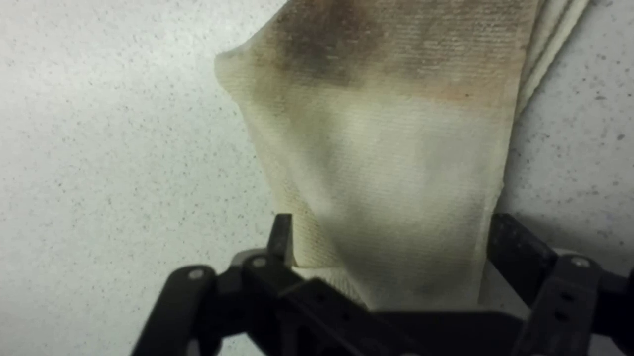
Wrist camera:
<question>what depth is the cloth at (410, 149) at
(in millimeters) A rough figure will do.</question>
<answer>roughly 156 mm</answer>
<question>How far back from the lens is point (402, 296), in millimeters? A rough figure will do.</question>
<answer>roughly 167 mm</answer>
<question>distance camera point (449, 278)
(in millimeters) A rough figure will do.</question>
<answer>roughly 161 mm</answer>
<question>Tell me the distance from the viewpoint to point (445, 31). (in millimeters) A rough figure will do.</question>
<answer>roughly 143 mm</answer>
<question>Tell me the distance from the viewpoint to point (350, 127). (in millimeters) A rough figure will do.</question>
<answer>roughly 163 mm</answer>
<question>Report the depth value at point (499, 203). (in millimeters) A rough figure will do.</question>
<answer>roughly 163 mm</answer>
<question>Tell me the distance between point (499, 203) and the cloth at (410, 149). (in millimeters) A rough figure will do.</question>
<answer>roughly 49 mm</answer>
